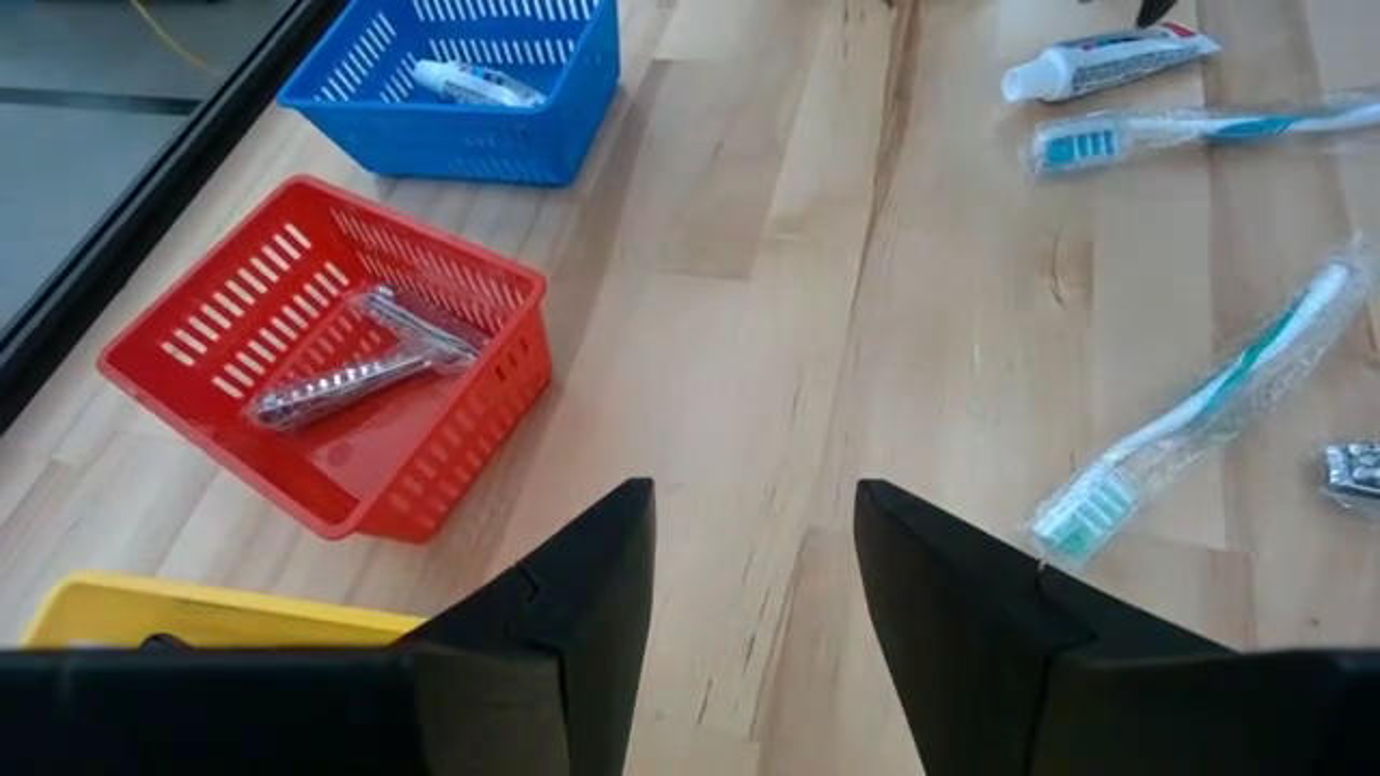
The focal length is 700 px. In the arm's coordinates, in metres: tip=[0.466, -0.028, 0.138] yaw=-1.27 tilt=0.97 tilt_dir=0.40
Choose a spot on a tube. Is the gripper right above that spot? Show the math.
Tube: at (479, 87)
Going straight down, the gripper lands at: (790, 703)
Error right in the image: about -0.142 m
Error up in the image: about 0.303 m
Image right, in the arm's axes = (cos(yaw), sin(yaw)) = (cos(-1.27), sin(-1.27)) = (0.296, -0.955)
Image up, in the arm's axes = (-sin(yaw), cos(yaw)) = (0.955, 0.296)
Move = error right * image right + error up * image up = -0.142 * (0.296, -0.955) + 0.303 * (0.955, 0.296) = (0.247, 0.225) m
Target = tip + move = (0.466, -0.028) + (0.247, 0.225) = (0.713, 0.197) m
Length of the move = sqrt(0.247^2 + 0.225^2) = 0.334 m
Lined up (within 0.02 m)? 0.334 >= 0.02, so no
